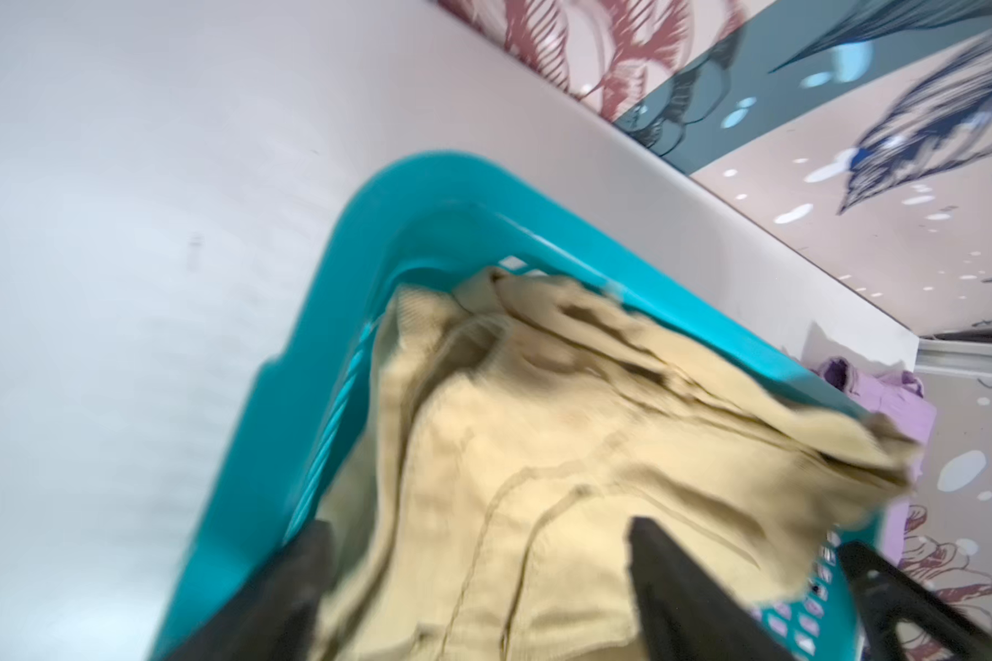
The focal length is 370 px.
Q: Report the distance the cloth at [639, 428] lies ahead of the fingertips along the gripper's heading.
a: 0.058 m b: 0.009 m c: 0.017 m d: 0.031 m
A: a
Q: Should the TCP slide left or right to align with the cloth at [639, 428]?
a: left b: right
A: b
